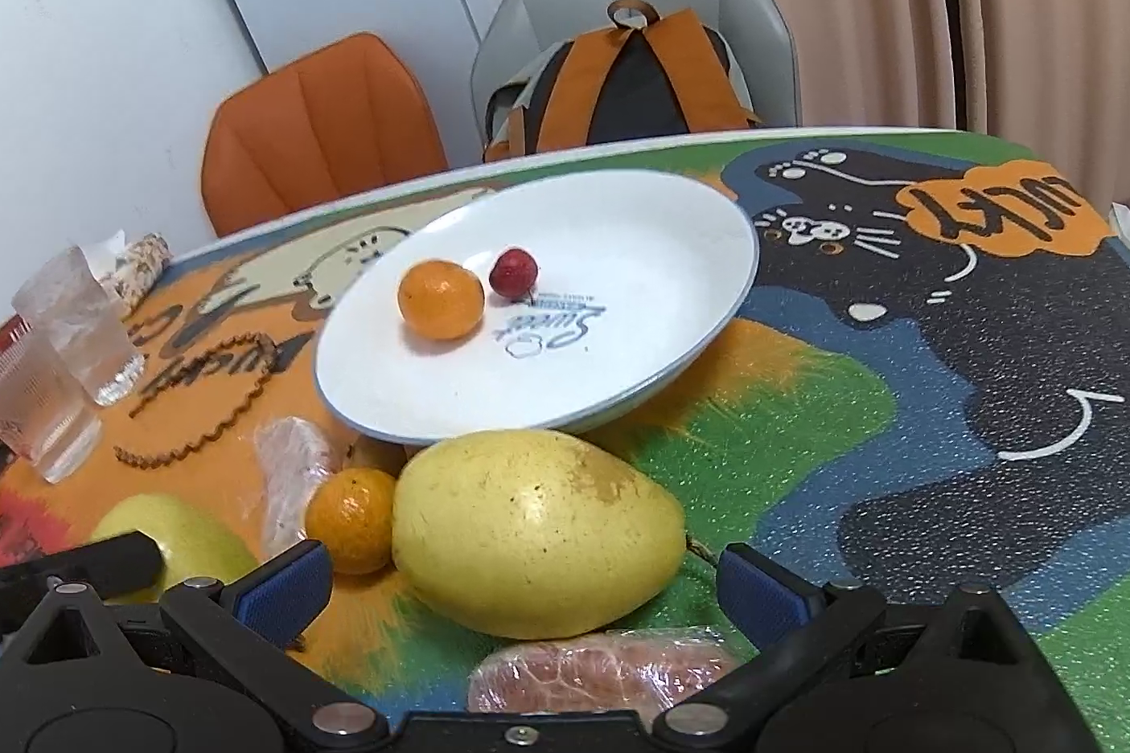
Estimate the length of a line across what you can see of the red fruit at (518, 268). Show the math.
True size ~ 2.6 cm
Opposite edges: (501, 296), (528, 253)
Size in pixels = sqrt((528 - 501)**2 + (296 - 253)**2) = 51 px
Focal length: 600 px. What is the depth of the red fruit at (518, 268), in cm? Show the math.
Distance from the camera = focal length * true size / size in pixels = 600 * 2.6 / 51 = 30.6 cm
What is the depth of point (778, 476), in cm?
19.1
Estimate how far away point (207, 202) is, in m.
1.001
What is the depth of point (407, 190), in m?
0.537
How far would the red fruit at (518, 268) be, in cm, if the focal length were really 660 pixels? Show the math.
Distance from the camera = focal length * true size / size in pixels = 660 * 2.6 / 51 = 33.6 cm
